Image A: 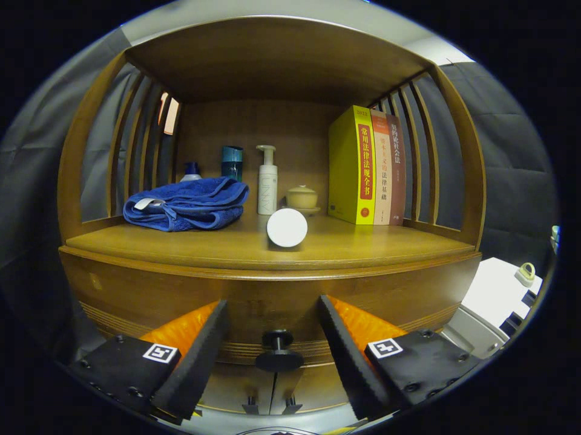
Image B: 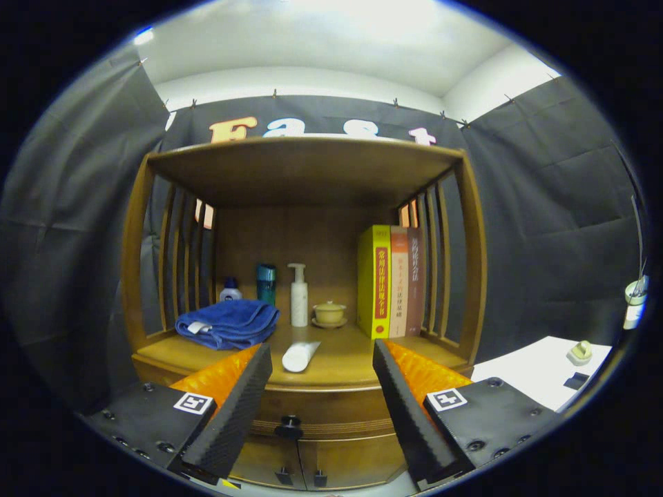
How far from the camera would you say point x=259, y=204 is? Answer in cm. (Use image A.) 52.4cm
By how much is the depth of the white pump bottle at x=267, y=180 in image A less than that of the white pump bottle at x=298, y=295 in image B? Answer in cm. 12.3cm
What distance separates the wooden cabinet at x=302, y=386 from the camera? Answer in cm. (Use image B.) 26.4cm
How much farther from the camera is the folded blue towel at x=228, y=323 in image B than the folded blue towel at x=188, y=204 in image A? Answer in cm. 13.2cm
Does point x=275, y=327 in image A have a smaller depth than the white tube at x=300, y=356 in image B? yep
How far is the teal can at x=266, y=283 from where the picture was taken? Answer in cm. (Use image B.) 62.4cm
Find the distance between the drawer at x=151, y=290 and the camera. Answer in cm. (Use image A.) 13.9cm
